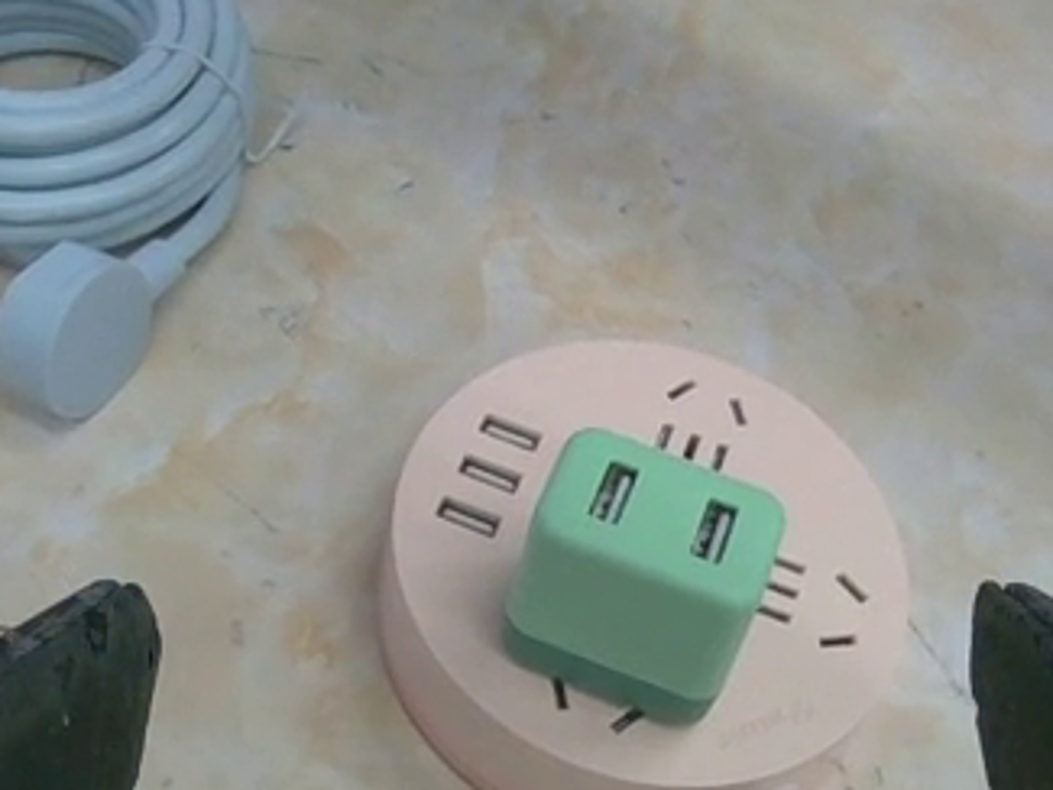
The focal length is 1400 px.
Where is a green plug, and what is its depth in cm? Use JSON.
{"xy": [652, 539], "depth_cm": 23.0}
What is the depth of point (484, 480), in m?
0.289
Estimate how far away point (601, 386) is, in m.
0.310
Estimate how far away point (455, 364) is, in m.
0.345
